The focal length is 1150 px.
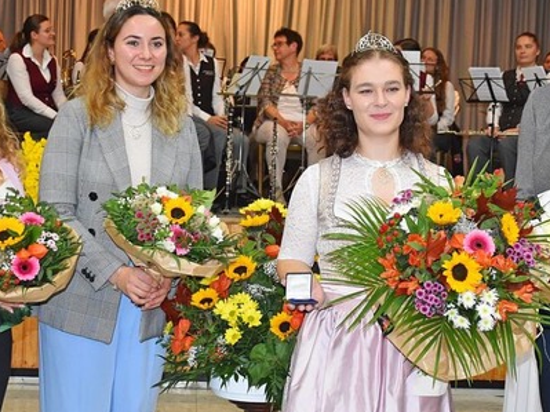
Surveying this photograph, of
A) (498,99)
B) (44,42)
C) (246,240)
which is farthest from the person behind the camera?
(498,99)

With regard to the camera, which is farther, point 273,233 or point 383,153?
point 273,233

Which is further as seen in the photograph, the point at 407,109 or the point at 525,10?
the point at 525,10

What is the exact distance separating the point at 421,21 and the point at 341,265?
39.4ft

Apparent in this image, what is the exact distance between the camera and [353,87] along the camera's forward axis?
3.13m

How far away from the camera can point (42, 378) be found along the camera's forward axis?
3.33 metres

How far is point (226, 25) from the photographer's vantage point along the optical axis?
46.4ft

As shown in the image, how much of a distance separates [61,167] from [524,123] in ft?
4.48

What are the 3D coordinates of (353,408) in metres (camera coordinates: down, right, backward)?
(0.52, 0.20, -2.98)

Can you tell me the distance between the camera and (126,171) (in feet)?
11.0

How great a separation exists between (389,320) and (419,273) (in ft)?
0.71

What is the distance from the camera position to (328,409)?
299 centimetres

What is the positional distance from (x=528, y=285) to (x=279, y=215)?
1498 mm

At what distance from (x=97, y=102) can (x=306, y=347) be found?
3.11ft

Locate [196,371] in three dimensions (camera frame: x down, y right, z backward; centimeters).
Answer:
(52, -25, -359)

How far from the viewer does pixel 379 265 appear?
9.03 ft

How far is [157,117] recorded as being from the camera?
3.44 m

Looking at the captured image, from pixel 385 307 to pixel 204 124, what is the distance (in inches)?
272

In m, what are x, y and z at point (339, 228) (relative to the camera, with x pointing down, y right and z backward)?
(0.06, 0.17, -3.04)

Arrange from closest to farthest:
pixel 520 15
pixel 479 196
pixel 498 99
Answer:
pixel 479 196 < pixel 498 99 < pixel 520 15

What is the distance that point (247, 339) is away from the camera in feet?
11.8

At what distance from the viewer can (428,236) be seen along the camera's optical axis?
2.68 metres

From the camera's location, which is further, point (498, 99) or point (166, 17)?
point (498, 99)
